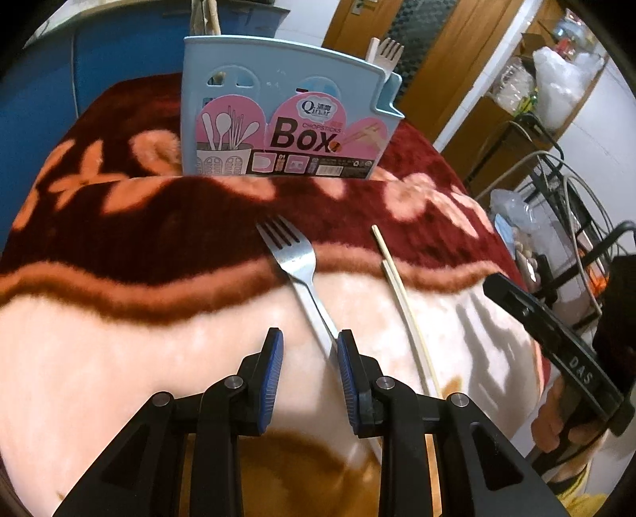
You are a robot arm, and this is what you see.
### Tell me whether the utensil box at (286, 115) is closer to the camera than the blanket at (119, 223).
No.

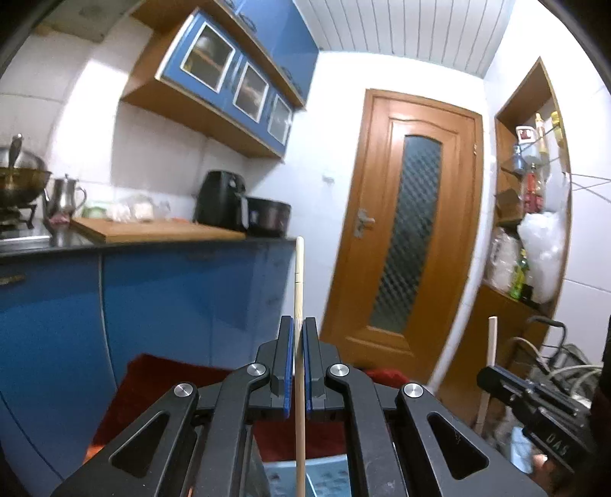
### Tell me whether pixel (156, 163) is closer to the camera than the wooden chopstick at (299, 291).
No.

